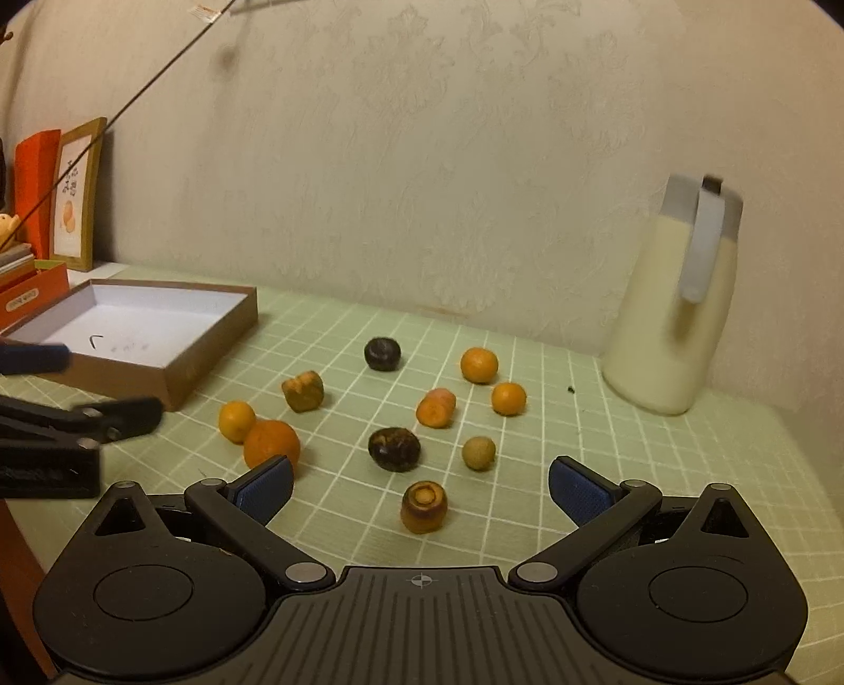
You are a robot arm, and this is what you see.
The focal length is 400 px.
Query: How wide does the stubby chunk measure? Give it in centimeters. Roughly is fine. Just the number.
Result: 3
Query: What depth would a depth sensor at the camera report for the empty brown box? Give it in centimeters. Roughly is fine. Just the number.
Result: 37
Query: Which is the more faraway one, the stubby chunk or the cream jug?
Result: cream jug
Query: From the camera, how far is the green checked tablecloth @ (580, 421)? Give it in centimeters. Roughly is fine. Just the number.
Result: 38
